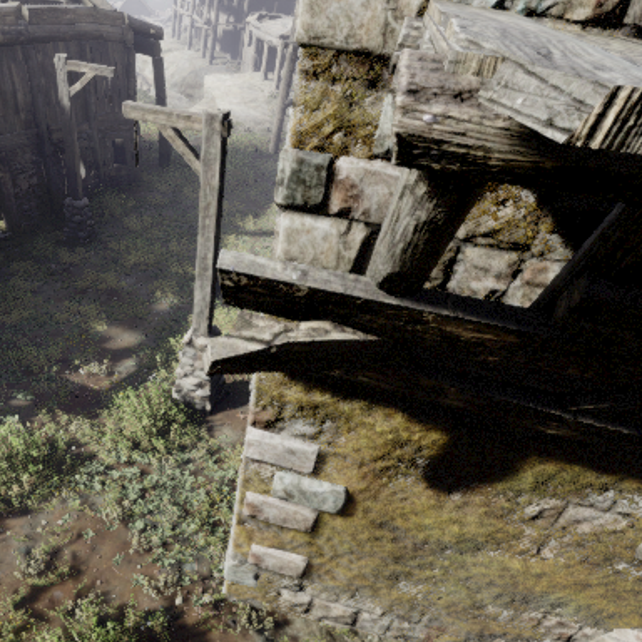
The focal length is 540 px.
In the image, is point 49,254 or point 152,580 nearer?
point 152,580

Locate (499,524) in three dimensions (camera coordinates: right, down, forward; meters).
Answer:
(1.65, 1.95, 5.15)

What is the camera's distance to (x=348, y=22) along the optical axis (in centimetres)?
334

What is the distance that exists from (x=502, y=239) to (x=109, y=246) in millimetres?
14195

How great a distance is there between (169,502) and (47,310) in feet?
23.3

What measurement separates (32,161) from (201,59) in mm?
33879

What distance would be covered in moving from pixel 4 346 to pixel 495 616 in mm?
10553

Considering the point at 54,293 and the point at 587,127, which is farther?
the point at 54,293

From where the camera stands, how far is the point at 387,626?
624 centimetres

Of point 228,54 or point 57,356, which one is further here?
point 228,54

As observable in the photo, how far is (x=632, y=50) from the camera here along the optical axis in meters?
2.41

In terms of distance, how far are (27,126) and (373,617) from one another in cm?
1589

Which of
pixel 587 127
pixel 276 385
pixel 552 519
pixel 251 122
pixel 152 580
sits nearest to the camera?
pixel 587 127

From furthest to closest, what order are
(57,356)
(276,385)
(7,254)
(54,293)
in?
(7,254) > (54,293) > (57,356) > (276,385)

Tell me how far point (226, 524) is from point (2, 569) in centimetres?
315

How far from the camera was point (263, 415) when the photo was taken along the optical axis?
15.9 ft

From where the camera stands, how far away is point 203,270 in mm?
8651

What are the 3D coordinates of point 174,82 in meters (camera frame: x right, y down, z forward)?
(-11.91, -18.45, 44.17)

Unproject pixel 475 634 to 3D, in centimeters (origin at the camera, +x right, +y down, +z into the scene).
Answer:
(177, 365, 607)

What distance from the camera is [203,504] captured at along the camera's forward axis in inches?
301

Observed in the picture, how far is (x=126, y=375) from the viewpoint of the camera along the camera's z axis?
429 inches

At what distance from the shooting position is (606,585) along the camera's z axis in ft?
17.7

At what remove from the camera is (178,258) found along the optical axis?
15.9m
